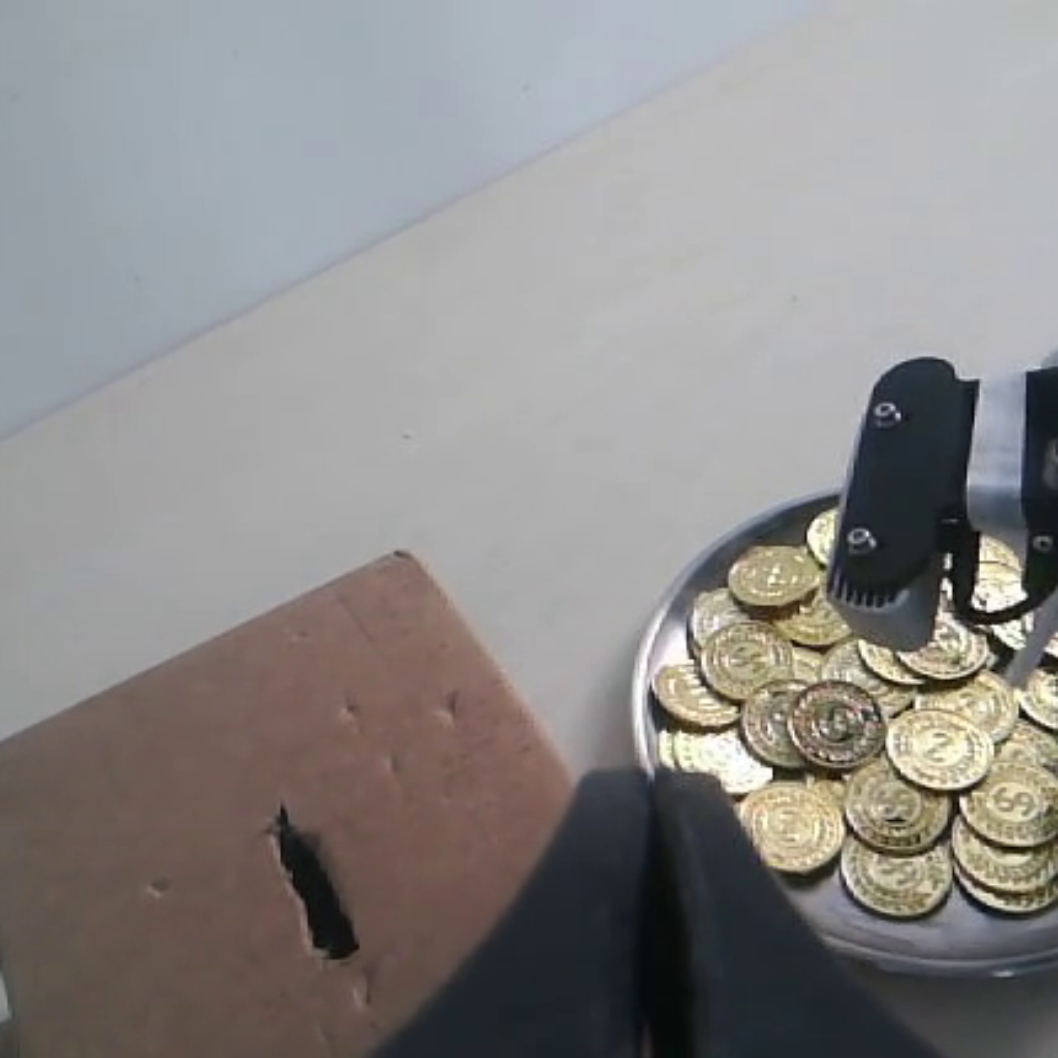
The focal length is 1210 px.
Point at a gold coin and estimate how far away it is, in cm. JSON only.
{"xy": [941, 751], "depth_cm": 41.0}
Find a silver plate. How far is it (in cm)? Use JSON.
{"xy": [963, 941], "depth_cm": 36.5}
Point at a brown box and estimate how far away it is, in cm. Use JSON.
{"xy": [180, 1010], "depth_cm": 26.6}
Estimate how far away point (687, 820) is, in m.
0.102
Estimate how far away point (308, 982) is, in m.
0.267
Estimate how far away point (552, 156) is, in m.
0.748
